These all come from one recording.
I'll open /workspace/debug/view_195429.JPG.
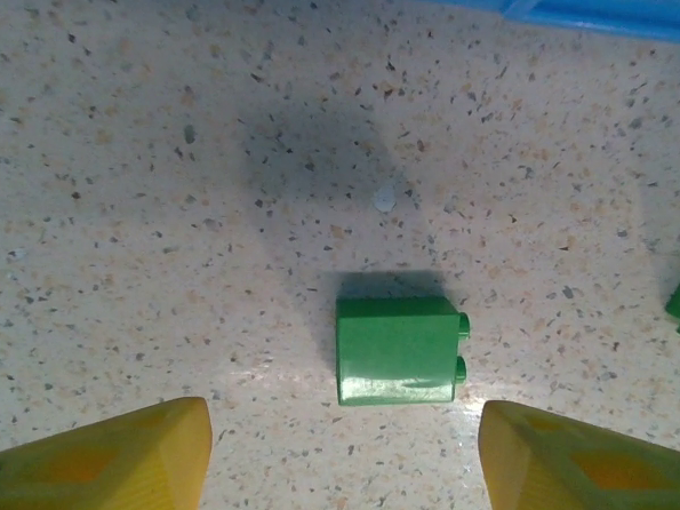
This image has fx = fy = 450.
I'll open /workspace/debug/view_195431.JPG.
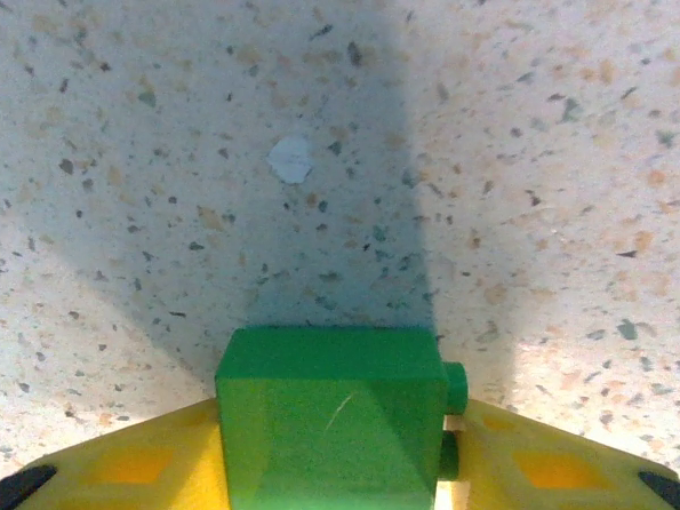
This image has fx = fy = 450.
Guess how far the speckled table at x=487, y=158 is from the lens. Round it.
Approximately 8 cm.
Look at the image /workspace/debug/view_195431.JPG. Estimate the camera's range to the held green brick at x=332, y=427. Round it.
Approximately 7 cm.
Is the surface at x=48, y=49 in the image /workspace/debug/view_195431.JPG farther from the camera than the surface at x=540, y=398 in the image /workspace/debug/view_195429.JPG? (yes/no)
No.
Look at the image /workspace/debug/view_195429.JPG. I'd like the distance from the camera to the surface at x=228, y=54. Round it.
Approximately 13 cm.
